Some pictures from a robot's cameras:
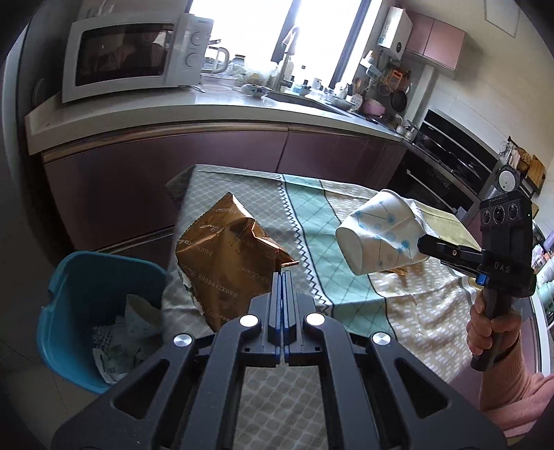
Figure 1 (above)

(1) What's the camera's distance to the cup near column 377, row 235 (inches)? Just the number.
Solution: 7.0
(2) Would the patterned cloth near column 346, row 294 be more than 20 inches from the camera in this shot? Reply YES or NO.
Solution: NO
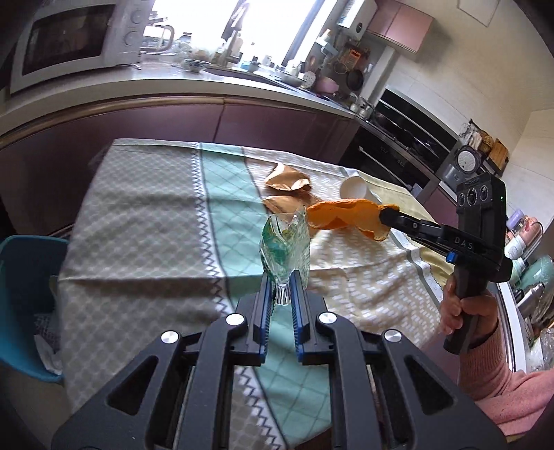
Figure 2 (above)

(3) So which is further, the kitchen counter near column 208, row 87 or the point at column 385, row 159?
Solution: point at column 385, row 159
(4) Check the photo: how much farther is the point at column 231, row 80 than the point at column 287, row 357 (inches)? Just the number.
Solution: 17.7
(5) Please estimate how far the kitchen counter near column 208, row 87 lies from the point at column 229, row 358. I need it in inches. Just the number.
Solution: 25.2
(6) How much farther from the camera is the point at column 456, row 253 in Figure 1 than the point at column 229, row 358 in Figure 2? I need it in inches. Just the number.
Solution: 3.6
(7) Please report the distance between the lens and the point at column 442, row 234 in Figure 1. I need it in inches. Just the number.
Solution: 19.4
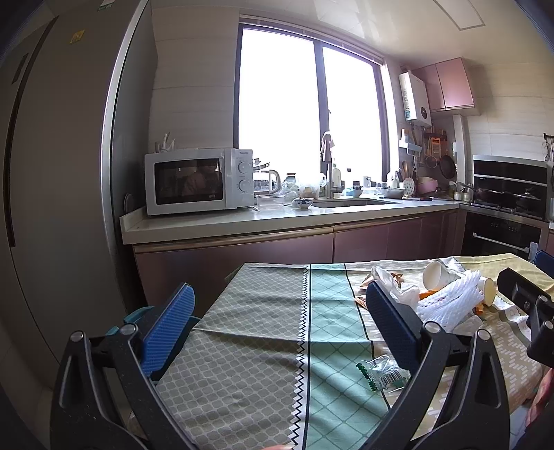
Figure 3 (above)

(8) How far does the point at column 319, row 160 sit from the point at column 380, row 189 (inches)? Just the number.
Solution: 20.7
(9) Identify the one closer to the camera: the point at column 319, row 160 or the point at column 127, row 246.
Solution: point at column 127, row 246
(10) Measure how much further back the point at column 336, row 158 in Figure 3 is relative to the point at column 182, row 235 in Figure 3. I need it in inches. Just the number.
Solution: 37.2
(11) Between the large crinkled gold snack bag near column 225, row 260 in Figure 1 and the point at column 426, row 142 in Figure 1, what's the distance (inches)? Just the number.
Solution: 80.4
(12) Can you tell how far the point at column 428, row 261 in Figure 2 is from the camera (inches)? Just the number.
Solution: 16.1
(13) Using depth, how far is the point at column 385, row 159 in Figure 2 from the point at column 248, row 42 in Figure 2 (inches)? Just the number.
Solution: 54.4
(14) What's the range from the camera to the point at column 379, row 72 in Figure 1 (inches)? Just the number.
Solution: 57.4
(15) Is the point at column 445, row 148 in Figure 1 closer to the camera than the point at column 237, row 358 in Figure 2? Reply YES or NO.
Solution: NO
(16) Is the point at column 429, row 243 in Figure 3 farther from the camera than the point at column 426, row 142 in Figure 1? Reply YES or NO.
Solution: NO
